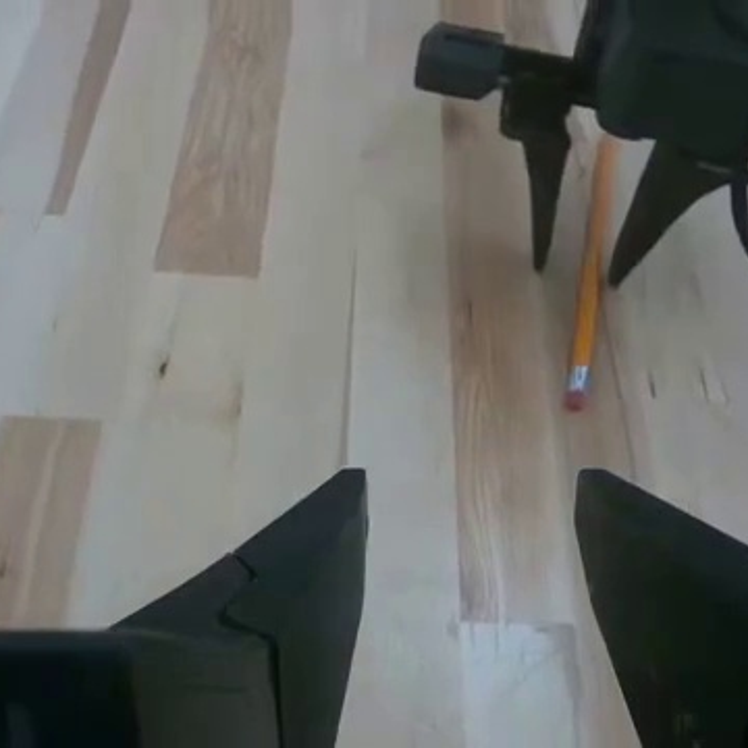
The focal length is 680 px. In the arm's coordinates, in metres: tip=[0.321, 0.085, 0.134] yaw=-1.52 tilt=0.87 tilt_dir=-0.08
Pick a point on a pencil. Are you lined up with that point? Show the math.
Pencil: at (603, 173)
Where the gripper would land if lowered straight down: (375, 634)
Offset right in the picture ≈ 0.119 m
Offset up in the picture ≈ 0.243 m
Picture right, in the arm's axes = (cos(yaw), sin(yaw)) = (cos(-1.52), sin(-1.52)) = (0.051, -0.999)
Picture up, in the arm's axes = (-sin(yaw), cos(yaw)) = (0.999, 0.051)
Move = offset right · picture right + offset up · picture up = 0.119 · (0.051, -0.999) + 0.243 · (0.999, 0.051) = (0.249, -0.106) m
New position = tip + move = (0.321, 0.085) + (0.249, -0.106) = (0.570, -0.021) m
Distance to move = √(0.249² + (-0.106)²) = 0.271 m
Lined up (within 0.02 m)? 0.271 ≥ 0.02, so no
